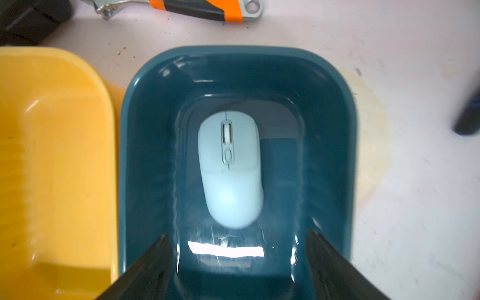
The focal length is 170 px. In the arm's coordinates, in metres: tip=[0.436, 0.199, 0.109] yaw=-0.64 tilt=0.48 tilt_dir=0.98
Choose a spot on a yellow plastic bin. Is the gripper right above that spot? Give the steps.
Yellow plastic bin: at (59, 252)
Going straight down, the gripper lands at: (240, 208)
Gap right in the image ≈ -0.208 m
Gap up in the image ≈ -0.060 m
Image right, in the arm's axes = (cos(yaw), sin(yaw)) = (cos(-0.64), sin(-0.64)) = (0.802, -0.597)
Image up, in the arm's axes = (-sin(yaw), cos(yaw)) = (0.597, 0.802)
Move = gap right * image right + gap up * image up = -0.208 * (0.802, -0.597) + (-0.060) * (0.597, 0.802) = (-0.203, 0.076) m
Target = tip + move = (0.436, 0.199) + (-0.203, 0.076) = (0.233, 0.275) m
Length of the move = sqrt((-0.203)^2 + 0.076^2) = 0.217 m
Lined up (within 0.02 m)? 0.217 >= 0.02, so no
